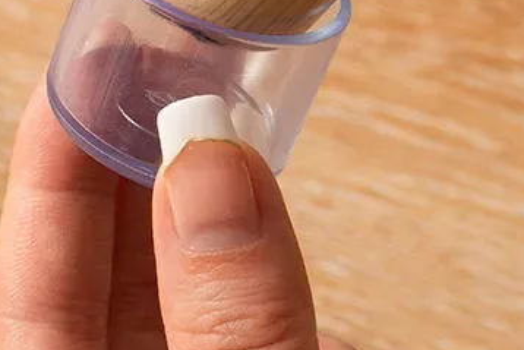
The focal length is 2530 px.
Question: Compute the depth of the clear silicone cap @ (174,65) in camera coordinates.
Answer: about 327 millimeters

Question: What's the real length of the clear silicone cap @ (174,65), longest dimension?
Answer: about 35 millimeters

